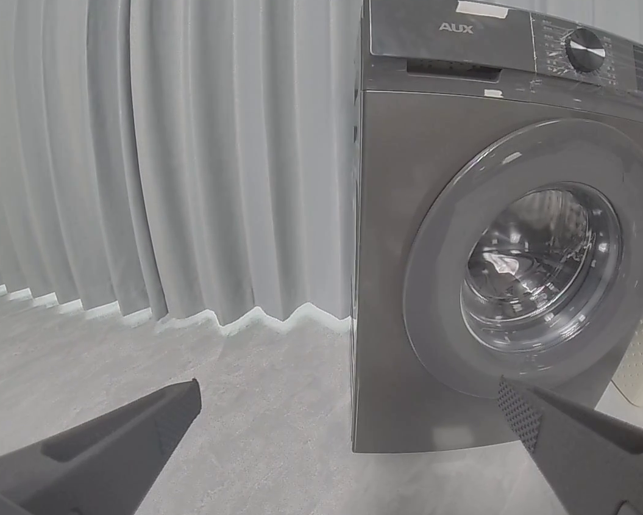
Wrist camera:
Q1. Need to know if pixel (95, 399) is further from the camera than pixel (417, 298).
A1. Yep.

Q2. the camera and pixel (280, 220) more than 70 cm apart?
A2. Yep.

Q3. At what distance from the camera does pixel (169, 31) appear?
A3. 73.9 cm.

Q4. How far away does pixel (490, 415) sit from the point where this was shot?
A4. 57.7 cm.

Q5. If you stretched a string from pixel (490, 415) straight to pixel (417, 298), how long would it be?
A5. 37.7 cm.

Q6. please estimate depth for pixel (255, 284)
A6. 109.8 cm.

